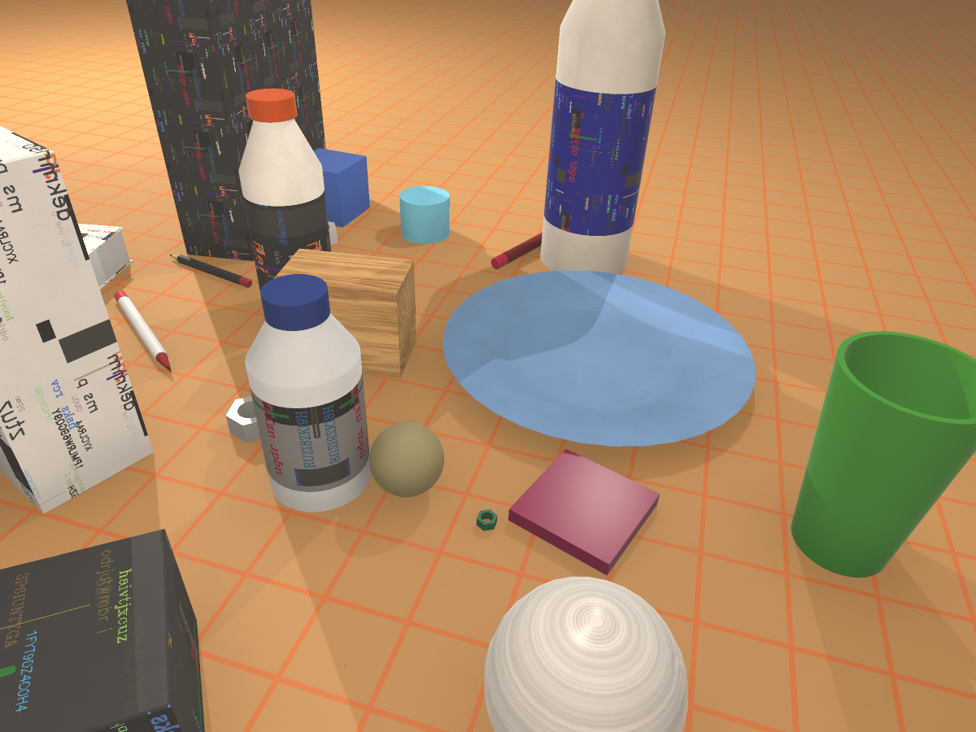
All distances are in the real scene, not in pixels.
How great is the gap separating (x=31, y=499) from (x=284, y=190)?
0.229 meters

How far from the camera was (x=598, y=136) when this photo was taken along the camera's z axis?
51.4 cm

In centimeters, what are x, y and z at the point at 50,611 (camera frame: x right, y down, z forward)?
(-15.3, 8.6, 24.3)

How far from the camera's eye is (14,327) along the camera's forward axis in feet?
1.019

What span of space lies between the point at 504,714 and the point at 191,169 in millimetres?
480

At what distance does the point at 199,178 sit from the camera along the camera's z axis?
552mm

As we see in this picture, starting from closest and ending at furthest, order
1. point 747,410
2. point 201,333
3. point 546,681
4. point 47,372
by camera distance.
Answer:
point 546,681, point 47,372, point 747,410, point 201,333

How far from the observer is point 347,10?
1.588 m

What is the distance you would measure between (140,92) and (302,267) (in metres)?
0.738

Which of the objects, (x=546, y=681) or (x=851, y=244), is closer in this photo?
(x=546, y=681)

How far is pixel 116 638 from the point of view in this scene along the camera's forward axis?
236 mm

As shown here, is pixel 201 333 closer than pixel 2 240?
No

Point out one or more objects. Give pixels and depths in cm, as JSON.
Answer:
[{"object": "plate", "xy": [599, 358], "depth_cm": 48.3}, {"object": "ball", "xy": [406, 459], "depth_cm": 35.2}]

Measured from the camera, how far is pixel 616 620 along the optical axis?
9.26 inches

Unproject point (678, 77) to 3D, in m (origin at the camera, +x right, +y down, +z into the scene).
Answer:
(0.322, -0.487, 1.176)

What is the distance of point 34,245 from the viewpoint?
304mm

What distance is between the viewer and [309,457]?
0.343m
